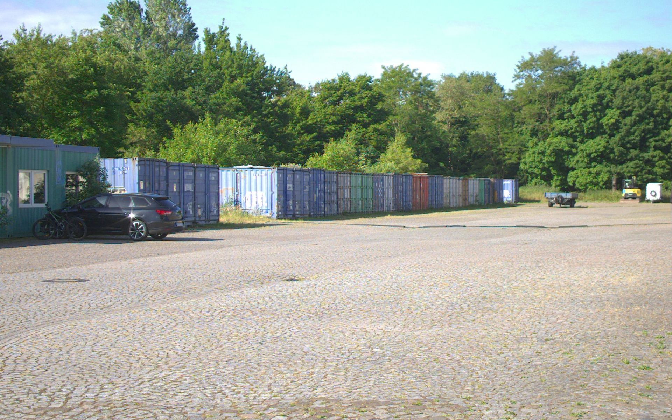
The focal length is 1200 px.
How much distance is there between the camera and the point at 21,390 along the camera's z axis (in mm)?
9254

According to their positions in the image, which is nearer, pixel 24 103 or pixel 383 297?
pixel 383 297

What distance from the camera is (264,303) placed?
53.0 ft

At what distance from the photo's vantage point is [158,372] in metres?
10.1

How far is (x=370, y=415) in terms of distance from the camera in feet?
26.1

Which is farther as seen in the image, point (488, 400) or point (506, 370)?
point (506, 370)

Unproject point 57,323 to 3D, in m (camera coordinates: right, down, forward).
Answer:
(-3.29, 1.40, 14.27)

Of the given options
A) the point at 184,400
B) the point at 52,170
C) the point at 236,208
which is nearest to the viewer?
the point at 184,400

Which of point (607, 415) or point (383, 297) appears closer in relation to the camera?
point (607, 415)

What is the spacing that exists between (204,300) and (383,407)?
9456 millimetres

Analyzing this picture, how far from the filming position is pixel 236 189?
194 feet

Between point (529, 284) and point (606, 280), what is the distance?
1.18 metres

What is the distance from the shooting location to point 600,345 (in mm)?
11059

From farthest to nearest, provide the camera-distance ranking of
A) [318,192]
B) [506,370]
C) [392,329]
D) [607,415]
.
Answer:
[318,192], [392,329], [506,370], [607,415]

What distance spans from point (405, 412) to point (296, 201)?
51484 millimetres

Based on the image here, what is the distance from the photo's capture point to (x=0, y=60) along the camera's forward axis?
6959 cm

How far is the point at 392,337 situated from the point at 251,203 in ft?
155

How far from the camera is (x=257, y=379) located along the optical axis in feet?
31.3

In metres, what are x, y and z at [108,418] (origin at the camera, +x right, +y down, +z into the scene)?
(-1.49, 1.40, 7.95)

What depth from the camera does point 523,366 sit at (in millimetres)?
9929

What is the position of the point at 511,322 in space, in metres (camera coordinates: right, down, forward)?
(1.92, 1.24, 12.91)

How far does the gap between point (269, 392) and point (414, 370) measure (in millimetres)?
1515

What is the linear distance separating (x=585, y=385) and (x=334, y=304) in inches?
270
